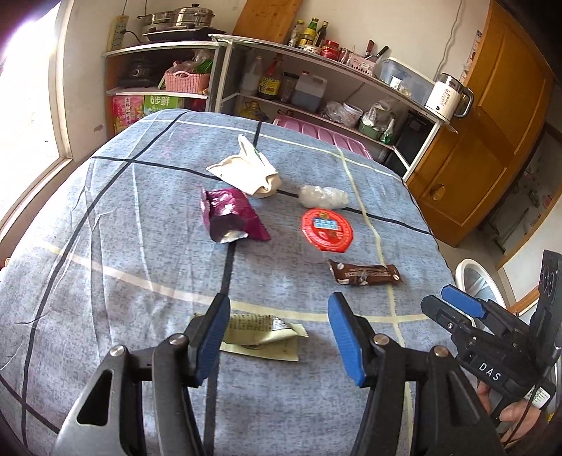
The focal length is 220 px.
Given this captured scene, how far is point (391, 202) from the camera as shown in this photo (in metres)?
0.337

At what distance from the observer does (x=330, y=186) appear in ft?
1.003

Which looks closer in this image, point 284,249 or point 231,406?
point 231,406

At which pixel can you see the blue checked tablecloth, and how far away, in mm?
(122, 227), 166 mm

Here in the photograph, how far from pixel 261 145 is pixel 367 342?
0.332 m

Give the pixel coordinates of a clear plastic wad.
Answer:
(323, 196)

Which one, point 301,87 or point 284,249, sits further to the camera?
point 301,87

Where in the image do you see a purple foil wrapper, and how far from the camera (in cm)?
(229,218), 17.4 cm

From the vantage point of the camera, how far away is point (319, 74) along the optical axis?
945 mm

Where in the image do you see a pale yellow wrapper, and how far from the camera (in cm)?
[261,338], 13.9 cm

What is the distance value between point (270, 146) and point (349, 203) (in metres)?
0.162

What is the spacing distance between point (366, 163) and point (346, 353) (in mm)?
409

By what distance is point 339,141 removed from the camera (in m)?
1.010

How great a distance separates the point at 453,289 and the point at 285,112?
1.220 m

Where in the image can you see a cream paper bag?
(246, 172)

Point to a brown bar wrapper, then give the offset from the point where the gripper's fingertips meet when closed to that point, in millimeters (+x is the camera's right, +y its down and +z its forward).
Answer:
[365, 273], offset (88, -3, 73)

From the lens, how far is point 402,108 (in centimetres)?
100.0

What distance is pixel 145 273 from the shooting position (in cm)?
14.9

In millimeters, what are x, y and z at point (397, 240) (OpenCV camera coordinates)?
(161, -2, 261)

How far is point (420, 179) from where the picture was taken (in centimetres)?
105.2

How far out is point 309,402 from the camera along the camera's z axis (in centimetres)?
12.1

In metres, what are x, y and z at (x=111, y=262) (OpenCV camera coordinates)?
(-0.141, 0.018, 0.143)

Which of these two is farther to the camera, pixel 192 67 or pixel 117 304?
pixel 192 67
